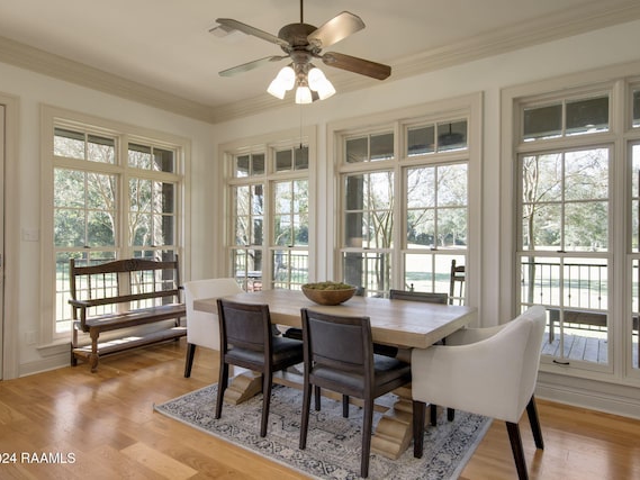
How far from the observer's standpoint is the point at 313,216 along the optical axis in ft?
14.3

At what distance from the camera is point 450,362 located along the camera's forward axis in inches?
81.1

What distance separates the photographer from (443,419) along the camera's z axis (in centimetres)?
266

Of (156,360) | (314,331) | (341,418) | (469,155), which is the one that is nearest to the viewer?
(314,331)

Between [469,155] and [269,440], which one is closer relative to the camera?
[269,440]

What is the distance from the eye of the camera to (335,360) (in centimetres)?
215

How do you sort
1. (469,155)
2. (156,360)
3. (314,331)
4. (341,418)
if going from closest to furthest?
(314,331) → (341,418) → (469,155) → (156,360)

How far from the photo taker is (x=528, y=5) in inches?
109

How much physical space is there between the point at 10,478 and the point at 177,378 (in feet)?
4.80

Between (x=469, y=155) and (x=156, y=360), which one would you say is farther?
(x=156, y=360)

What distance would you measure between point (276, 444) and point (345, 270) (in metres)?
2.15

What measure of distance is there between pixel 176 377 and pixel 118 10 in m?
2.93

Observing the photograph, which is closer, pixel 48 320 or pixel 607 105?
pixel 607 105

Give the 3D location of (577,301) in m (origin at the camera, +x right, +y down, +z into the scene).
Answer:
(1.97, 0.47, 2.99)

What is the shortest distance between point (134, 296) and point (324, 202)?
86.2 inches

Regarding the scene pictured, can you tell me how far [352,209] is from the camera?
4220 mm

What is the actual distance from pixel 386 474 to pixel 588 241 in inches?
89.1

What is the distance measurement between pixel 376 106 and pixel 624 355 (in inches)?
114

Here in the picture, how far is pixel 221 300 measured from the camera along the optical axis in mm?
2652

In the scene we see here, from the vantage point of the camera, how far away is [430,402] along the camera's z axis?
2.13 meters

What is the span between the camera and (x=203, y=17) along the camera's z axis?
3.07 metres

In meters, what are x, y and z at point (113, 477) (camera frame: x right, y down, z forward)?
(-1.04, 1.20, 2.07)

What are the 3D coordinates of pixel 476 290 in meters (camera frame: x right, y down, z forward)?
(1.32, 0.43, 3.35)
